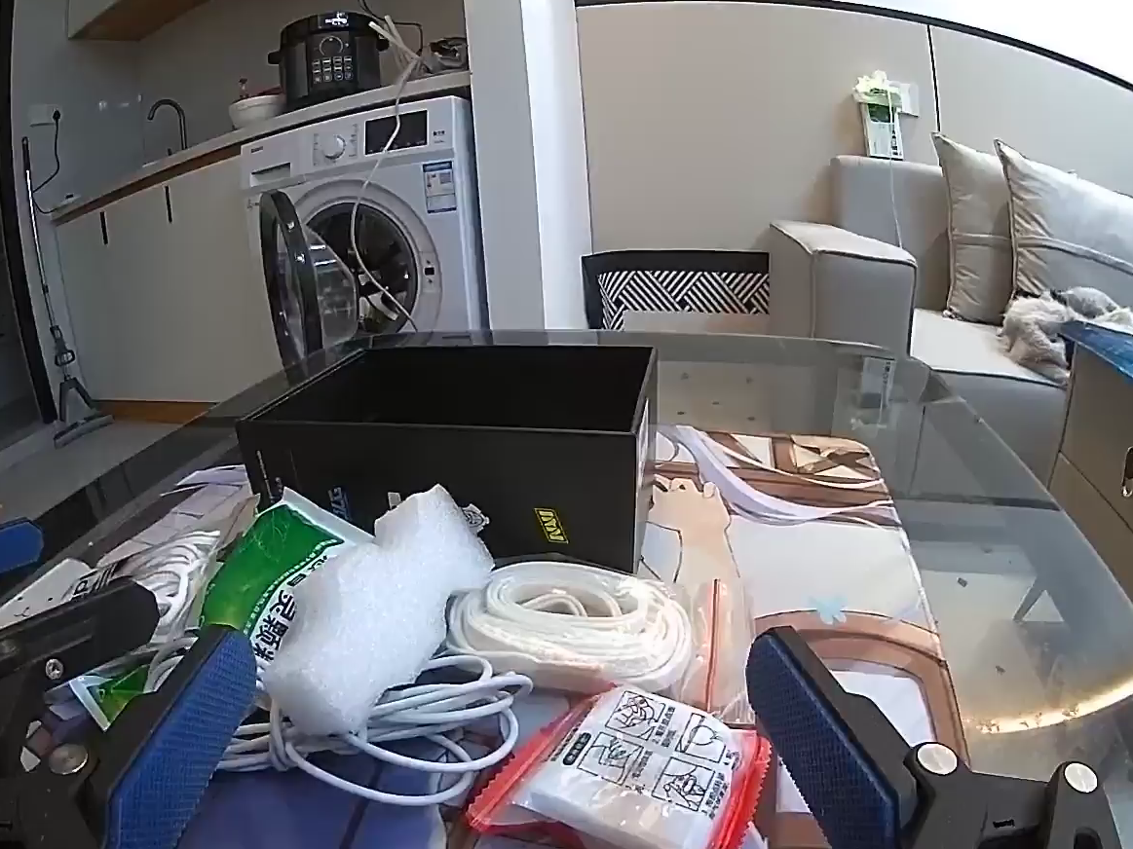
Which way must the washing machine at (378, 184) move to reach the red-edged packet at (644, 782), left or right? Answer: Right
Horizontally, relative to the black box at (535, 435), is the green packet at (291, 536) left or right in the picture? Answer: Left
which way does the foam block at (367, 624) need to move to get to the red-edged packet at (644, 782)? left or right? Answer: Right
So the gripper opens to 0.018 metres. Is the foam block at (367, 624) too wide for it? Answer: Yes
